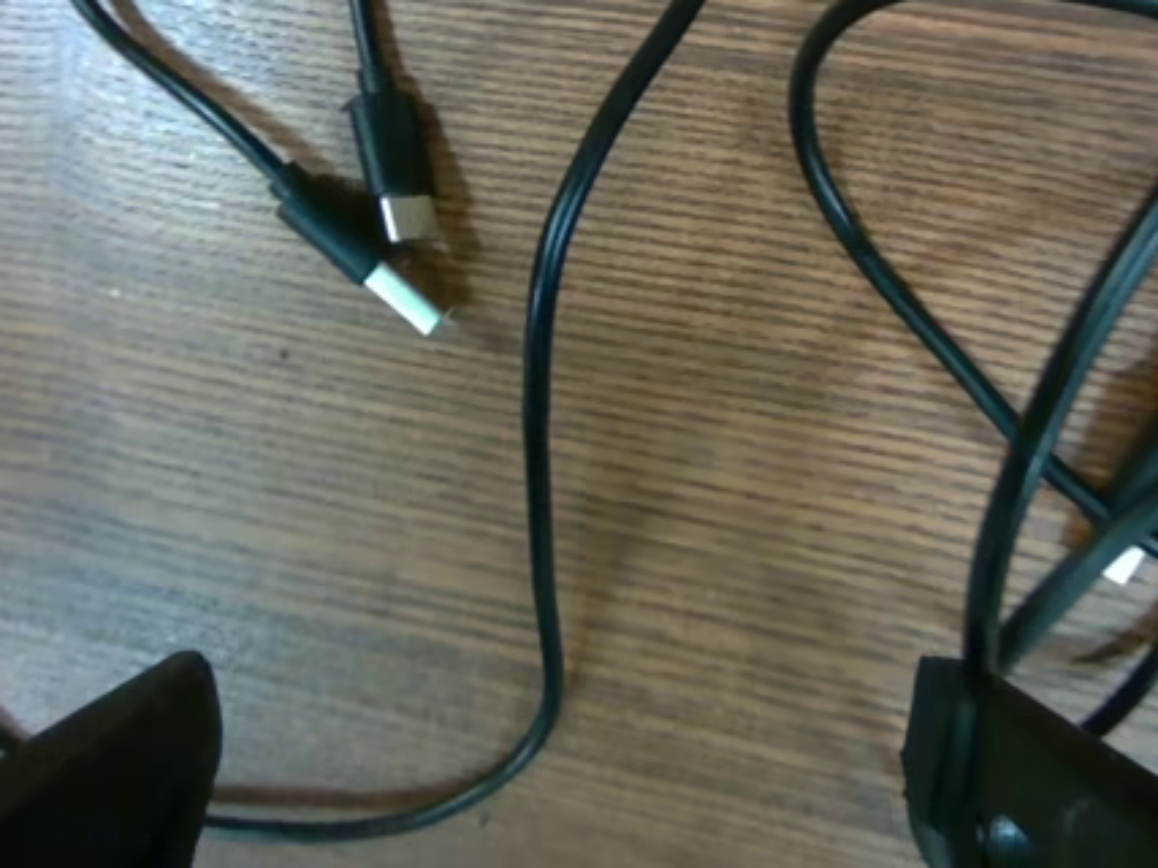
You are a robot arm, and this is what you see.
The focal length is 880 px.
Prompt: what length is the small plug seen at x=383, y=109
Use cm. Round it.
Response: 3cm

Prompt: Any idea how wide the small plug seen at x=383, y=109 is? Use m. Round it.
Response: 0.01m

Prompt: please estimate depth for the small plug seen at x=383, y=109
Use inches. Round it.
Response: 5in

